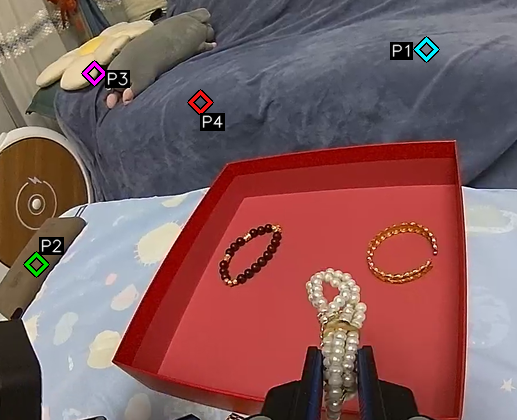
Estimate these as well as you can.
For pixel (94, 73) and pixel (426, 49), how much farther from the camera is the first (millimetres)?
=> around 536 millimetres
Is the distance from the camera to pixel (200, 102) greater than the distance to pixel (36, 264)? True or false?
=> true
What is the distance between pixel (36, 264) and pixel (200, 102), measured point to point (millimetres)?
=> around 585 millimetres
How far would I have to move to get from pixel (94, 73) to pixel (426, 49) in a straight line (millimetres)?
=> around 1100 millimetres
